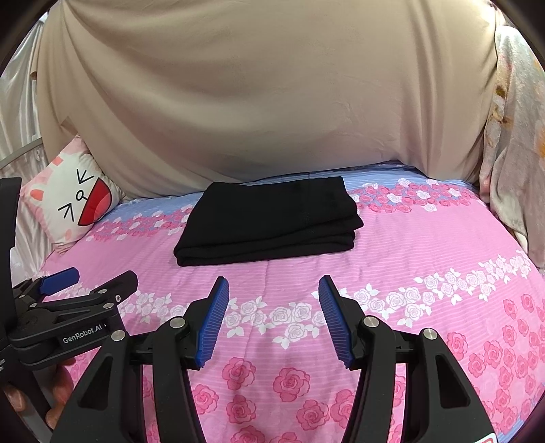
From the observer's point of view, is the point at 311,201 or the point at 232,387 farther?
the point at 311,201

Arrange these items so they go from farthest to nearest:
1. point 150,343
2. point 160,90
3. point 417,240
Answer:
1. point 160,90
2. point 417,240
3. point 150,343

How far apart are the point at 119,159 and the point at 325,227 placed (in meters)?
0.643

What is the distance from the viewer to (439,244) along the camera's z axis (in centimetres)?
27.6

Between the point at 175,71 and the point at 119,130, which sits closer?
the point at 175,71

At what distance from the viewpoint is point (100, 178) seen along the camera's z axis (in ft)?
1.867

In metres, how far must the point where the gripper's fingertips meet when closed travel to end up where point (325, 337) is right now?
0.123

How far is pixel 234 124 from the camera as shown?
40.3 centimetres

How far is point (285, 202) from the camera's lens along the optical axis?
36.6 cm

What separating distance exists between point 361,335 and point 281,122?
417 millimetres

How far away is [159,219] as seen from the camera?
512 mm

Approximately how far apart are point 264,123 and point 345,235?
27.6 centimetres

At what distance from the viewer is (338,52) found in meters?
0.286

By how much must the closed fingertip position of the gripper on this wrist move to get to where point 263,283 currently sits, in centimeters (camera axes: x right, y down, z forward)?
(-1.6, 3.9, 15.6)

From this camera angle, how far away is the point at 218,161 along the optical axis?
1.618 feet

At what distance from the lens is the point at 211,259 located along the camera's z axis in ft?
1.075

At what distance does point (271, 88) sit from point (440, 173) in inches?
18.79

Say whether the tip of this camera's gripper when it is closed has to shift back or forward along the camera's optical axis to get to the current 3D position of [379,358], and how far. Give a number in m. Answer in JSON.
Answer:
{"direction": "back", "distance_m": 0.074}

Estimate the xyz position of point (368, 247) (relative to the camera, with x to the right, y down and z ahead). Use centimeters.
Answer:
(14.9, 3.1, 30.7)

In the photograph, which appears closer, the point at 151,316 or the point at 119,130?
the point at 151,316

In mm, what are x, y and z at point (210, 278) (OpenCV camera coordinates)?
(-96, 76, 306)

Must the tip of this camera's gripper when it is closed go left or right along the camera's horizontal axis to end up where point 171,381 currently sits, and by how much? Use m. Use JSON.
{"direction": "left", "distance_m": 0.032}

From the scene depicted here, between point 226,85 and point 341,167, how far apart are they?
0.343 metres

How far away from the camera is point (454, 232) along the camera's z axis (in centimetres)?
28.9

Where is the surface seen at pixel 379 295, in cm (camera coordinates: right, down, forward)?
(13.2, 8.5, 23.1)

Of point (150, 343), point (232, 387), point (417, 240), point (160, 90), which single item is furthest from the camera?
point (160, 90)

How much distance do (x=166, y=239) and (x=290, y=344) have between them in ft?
1.147
